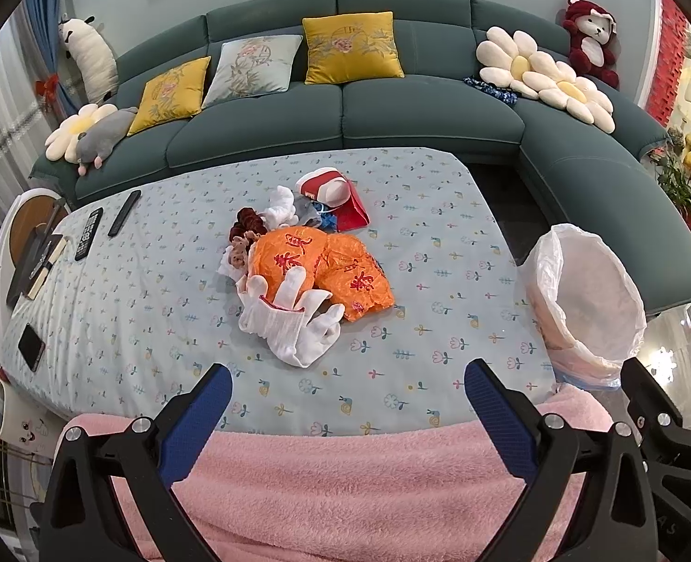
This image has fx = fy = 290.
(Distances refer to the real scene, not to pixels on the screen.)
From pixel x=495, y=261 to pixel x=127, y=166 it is 135.0 centimetres.
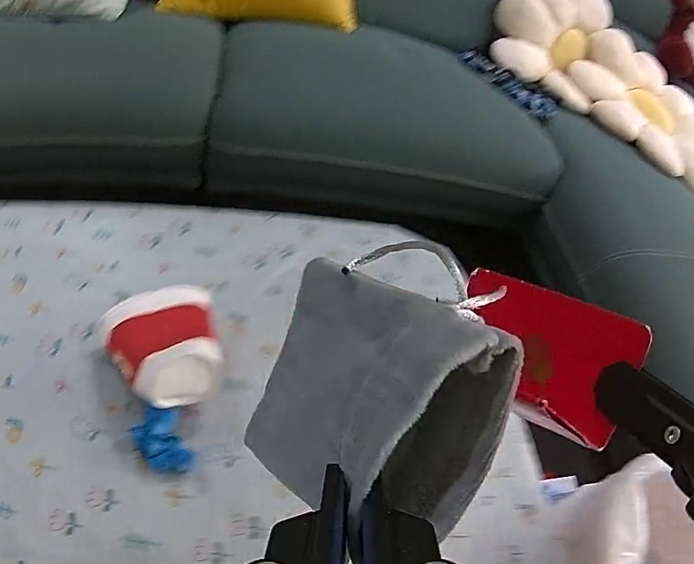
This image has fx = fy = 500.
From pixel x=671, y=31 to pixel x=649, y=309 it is 134.8 centimetres.
